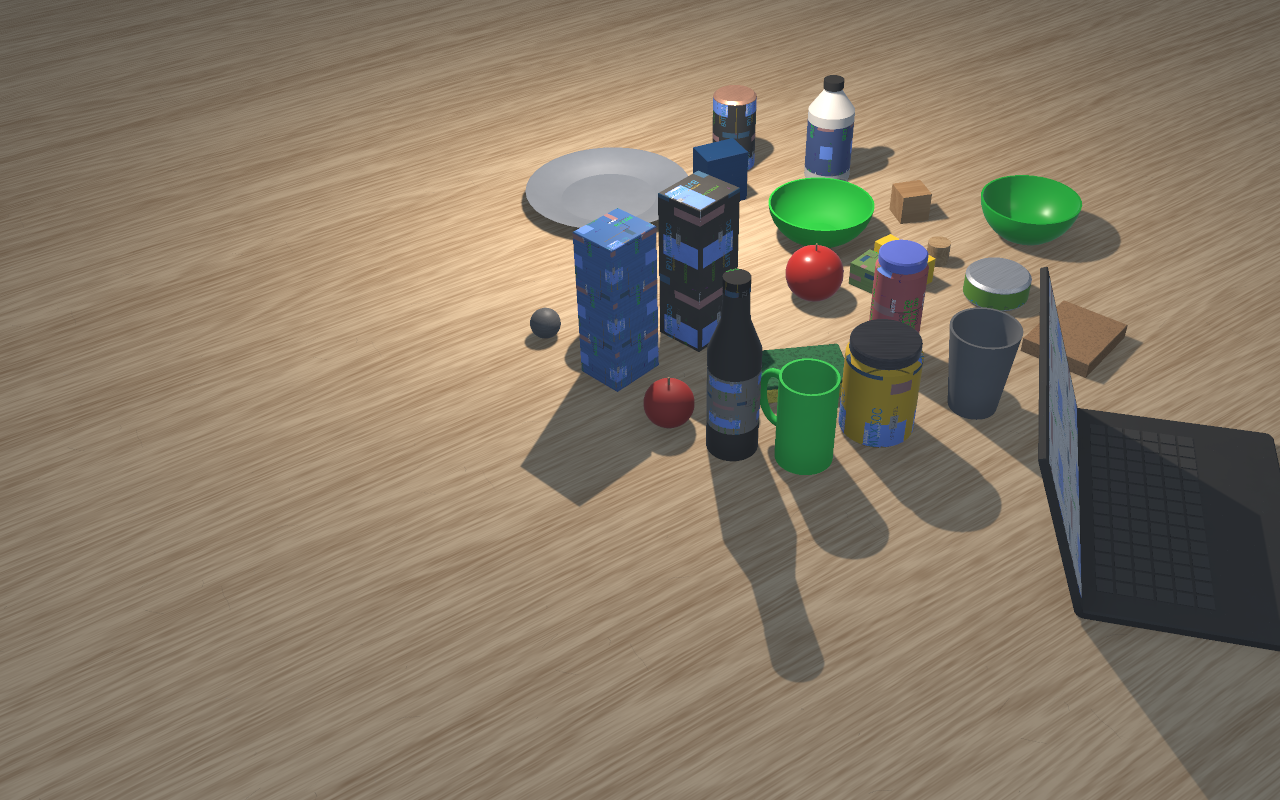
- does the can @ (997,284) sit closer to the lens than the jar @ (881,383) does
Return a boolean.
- False
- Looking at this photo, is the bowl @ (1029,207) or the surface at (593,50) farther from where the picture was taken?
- The surface at (593,50).
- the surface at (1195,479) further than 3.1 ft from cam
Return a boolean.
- True
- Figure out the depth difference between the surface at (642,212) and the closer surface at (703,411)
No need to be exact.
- About 1 ft.
